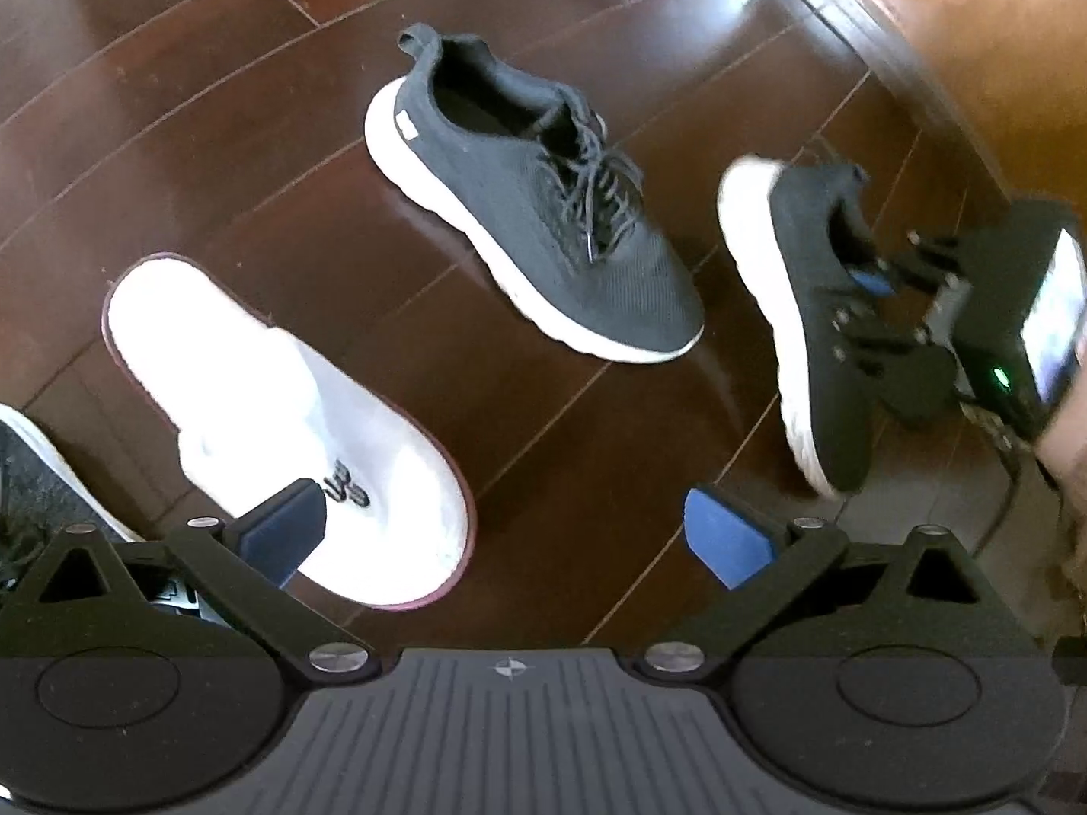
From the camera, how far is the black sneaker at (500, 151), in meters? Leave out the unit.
0.324
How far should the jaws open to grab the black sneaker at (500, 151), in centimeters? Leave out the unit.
11.6
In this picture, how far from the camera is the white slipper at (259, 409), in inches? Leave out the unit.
11.7
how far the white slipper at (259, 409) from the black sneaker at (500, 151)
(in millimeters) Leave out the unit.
205
